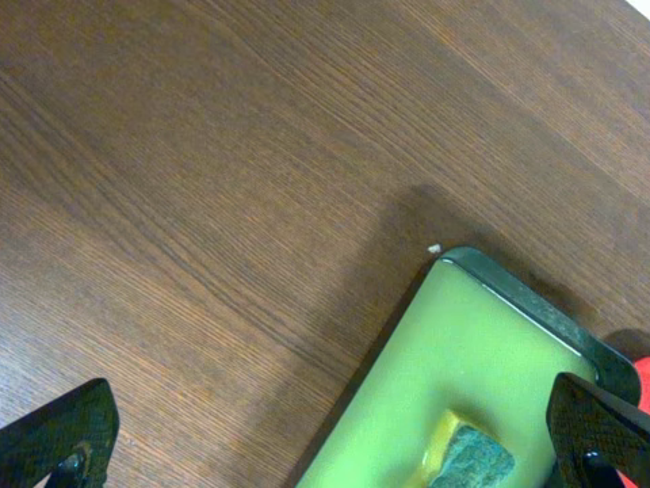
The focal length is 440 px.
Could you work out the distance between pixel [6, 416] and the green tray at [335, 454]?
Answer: Just about 21.8 cm.
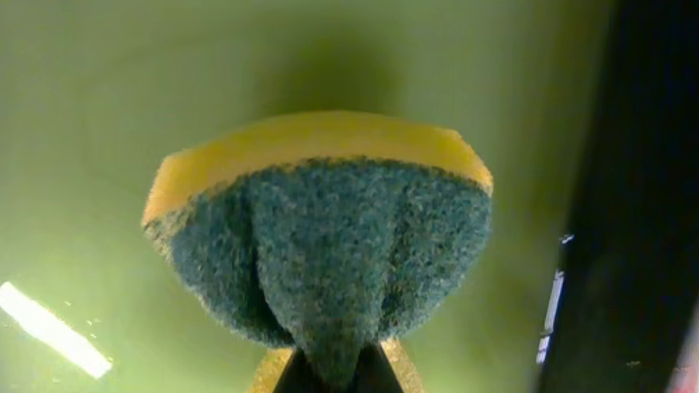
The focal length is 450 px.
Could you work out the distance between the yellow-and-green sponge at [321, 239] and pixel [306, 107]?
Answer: Just about 4.2 cm.
